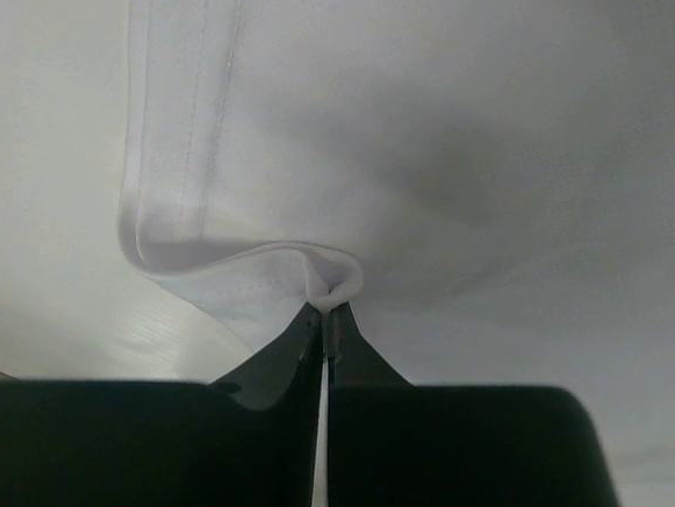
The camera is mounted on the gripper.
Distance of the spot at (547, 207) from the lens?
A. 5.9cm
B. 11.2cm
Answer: B
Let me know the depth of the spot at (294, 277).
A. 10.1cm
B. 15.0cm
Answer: B
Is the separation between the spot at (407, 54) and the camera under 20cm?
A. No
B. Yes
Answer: B
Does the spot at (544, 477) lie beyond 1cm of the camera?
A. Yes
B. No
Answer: A
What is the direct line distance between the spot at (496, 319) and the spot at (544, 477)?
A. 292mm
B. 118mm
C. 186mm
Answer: B
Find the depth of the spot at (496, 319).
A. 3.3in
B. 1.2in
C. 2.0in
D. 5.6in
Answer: D
